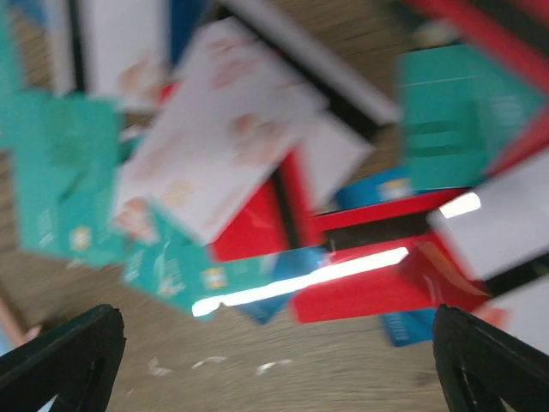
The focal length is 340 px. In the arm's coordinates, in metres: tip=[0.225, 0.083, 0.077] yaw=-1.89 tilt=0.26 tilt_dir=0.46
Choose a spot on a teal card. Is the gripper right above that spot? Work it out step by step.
Teal card: at (466, 106)
Going straight down, the gripper lands at: (303, 245)
Gap right in the image ≈ 0.062 m
Gap up in the image ≈ 0.062 m
Image right, in the arm's axes = (cos(yaw), sin(yaw)) = (cos(-1.89), sin(-1.89)) = (-0.314, -0.949)
Image up, in the arm's axes = (-sin(yaw), cos(yaw)) = (0.949, -0.314)
Move = gap right × image right + gap up × image up = 0.062 × (-0.314, -0.949) + 0.062 × (0.949, -0.314) = (0.039, -0.078) m
Target = tip + move = (0.225, 0.083) + (0.039, -0.078) = (0.264, 0.005) m
Distance to move = √(0.039² + (-0.078)²) = 0.087 m
Lined up (within 0.02 m)? 0.087 ≥ 0.02, so no
